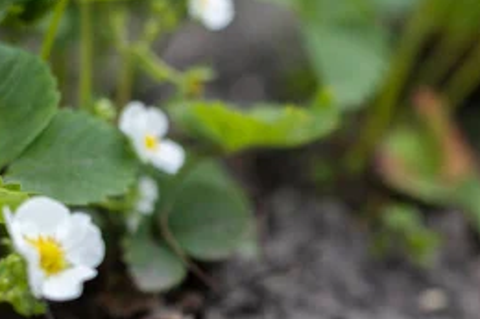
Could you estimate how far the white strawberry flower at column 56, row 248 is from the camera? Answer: 49.0cm.
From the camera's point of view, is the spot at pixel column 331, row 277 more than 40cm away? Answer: Yes.
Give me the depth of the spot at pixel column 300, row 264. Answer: 67.3cm.
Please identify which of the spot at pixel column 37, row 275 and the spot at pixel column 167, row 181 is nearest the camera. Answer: The spot at pixel column 37, row 275.
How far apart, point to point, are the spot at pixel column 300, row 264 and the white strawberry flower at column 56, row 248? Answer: 19.2cm.
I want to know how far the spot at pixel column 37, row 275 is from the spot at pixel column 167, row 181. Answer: 12.7cm.
